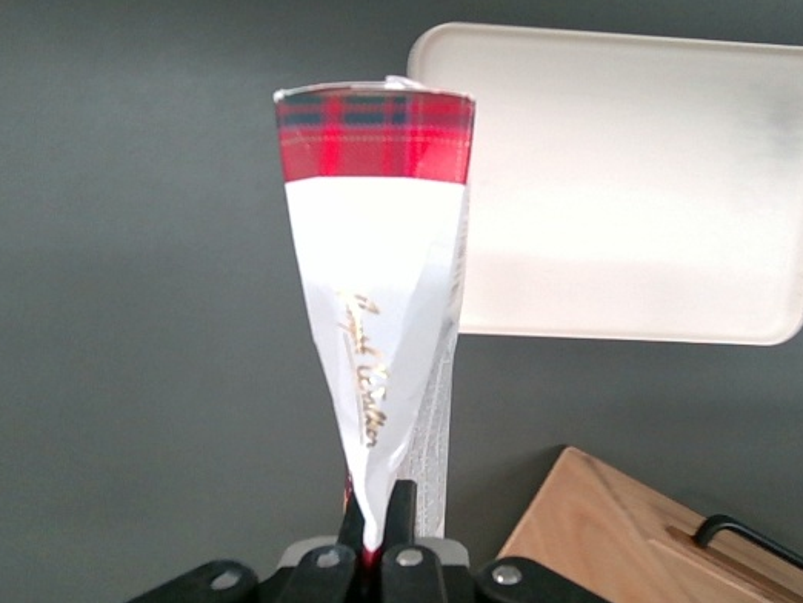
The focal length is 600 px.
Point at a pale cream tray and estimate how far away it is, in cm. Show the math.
Pixel: (648, 169)
Edges: (609, 339), (630, 35)
Size in pixels = √((630 - 609)² + (339 - 35)²) = 305 px
Physical size ≈ 26.7 cm
Distance from the camera = focal length · physical size / size in pixels = 600 · 26.7 / 305 = 52.5 cm
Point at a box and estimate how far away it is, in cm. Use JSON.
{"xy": [377, 325], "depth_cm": 12.3}
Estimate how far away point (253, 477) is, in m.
0.58
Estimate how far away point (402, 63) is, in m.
0.51
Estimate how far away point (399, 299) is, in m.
0.12
